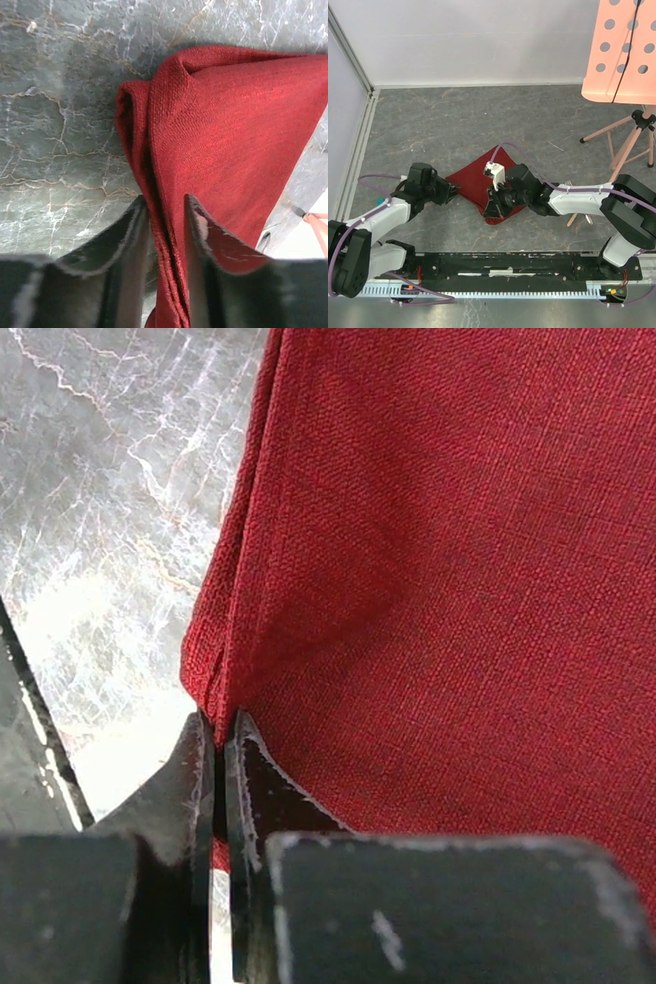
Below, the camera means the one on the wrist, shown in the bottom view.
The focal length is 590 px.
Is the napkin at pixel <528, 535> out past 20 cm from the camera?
no
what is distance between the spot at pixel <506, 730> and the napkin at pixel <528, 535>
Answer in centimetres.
4.7 cm
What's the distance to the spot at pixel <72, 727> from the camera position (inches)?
Roughly 9.0 in from the viewpoint.
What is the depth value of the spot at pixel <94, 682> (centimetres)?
The depth is 22.3 cm.
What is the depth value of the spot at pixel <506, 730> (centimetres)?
About 15.2 cm.
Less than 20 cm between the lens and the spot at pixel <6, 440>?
no
